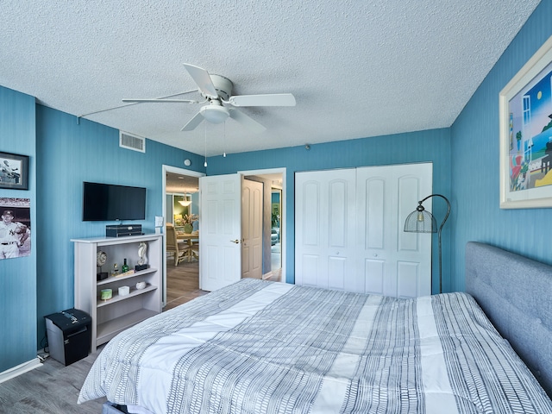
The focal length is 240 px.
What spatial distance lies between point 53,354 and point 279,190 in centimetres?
544

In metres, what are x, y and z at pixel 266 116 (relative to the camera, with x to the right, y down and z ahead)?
(-0.11, -1.00, 2.67)

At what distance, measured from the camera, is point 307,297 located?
7.03ft

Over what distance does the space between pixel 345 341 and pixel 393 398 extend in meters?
0.50

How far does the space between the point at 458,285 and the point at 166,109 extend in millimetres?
3530

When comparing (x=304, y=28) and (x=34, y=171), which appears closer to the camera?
(x=304, y=28)

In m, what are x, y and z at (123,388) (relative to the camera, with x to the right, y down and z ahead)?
(-0.80, 0.96, 1.29)

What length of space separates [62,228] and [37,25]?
1988 mm

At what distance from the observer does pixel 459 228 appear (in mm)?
2592

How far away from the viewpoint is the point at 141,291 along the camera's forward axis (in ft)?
10.4

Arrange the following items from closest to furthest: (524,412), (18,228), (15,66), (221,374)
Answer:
1. (524,412)
2. (221,374)
3. (15,66)
4. (18,228)

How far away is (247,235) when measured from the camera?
15.1ft

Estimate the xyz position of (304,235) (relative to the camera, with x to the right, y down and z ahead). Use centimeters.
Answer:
(44, 44, 379)

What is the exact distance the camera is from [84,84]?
6.61ft

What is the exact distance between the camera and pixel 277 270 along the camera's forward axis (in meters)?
6.05

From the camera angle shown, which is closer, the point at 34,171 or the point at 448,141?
the point at 34,171

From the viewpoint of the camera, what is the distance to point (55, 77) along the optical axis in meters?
1.92

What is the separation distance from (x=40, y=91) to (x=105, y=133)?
860mm

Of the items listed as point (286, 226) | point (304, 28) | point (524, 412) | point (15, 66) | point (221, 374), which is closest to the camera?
point (524, 412)

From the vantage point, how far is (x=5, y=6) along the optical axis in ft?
4.08

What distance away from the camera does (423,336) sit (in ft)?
4.22

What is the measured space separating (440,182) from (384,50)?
2.14 meters

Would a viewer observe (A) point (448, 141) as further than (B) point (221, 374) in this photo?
Yes
